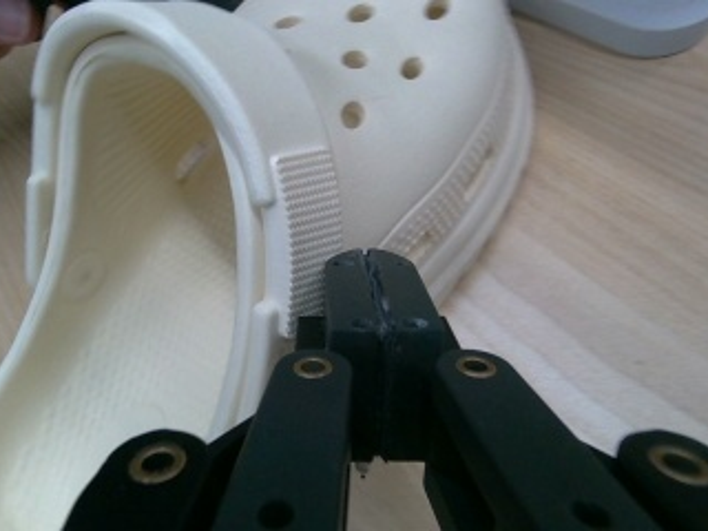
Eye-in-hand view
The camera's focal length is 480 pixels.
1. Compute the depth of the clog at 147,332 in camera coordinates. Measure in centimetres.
17.9 centimetres.
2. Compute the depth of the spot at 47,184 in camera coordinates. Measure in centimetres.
15.5 centimetres.
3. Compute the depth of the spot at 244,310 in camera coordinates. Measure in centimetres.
10.1 centimetres.
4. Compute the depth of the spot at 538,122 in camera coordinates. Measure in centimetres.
18.7 centimetres.
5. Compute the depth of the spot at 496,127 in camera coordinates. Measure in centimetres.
16.0 centimetres.
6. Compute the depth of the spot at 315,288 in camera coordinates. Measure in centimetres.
10.1 centimetres.
